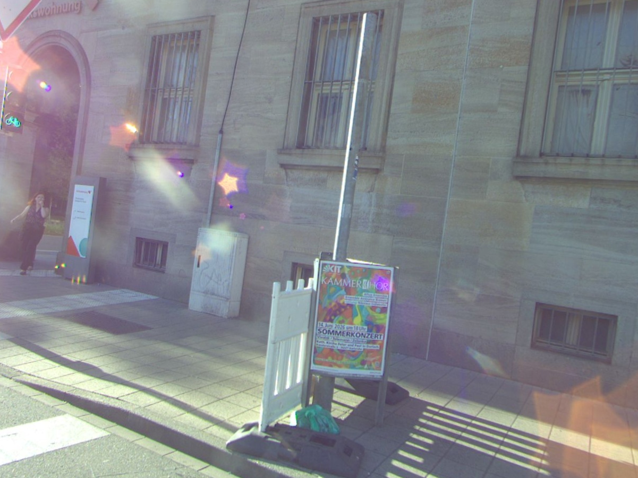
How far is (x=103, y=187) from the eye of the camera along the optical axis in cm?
947

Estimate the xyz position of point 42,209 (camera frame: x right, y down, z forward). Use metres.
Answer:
(-5.54, -0.58, 10.13)

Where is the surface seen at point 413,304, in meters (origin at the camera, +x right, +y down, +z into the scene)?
(1.20, 0.82, 6.88)

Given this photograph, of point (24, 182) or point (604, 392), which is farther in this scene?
point (24, 182)

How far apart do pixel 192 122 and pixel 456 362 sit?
561cm

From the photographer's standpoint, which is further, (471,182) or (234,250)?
(234,250)

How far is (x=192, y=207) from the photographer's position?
29.0 ft

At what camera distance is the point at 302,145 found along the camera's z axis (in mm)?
8041

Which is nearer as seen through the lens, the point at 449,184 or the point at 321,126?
the point at 449,184

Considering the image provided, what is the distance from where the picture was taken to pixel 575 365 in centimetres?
612

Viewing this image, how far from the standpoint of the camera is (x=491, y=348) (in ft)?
21.4

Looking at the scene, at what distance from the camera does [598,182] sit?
20.0ft

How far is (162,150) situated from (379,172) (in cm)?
406

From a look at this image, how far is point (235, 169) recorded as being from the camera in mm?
8489

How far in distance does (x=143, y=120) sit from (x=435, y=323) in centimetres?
623

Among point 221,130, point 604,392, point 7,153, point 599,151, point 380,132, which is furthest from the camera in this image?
point 7,153

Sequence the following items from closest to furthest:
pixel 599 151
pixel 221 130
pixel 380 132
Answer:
pixel 599 151 → pixel 380 132 → pixel 221 130

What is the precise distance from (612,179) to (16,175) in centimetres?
1180

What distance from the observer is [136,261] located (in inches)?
373

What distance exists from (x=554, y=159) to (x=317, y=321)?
3768 mm

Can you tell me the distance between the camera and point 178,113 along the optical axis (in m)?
9.48

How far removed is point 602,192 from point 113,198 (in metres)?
7.99

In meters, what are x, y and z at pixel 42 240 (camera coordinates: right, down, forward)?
(-5.58, 0.02, 10.21)
